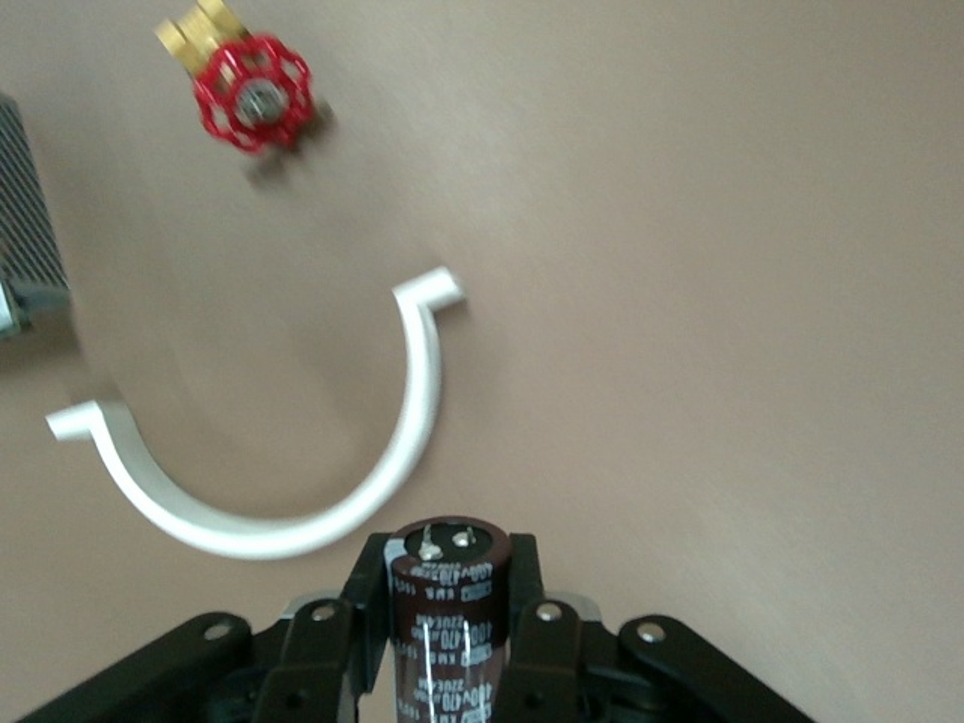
the red handwheel width (real): 4.6 centimetres.
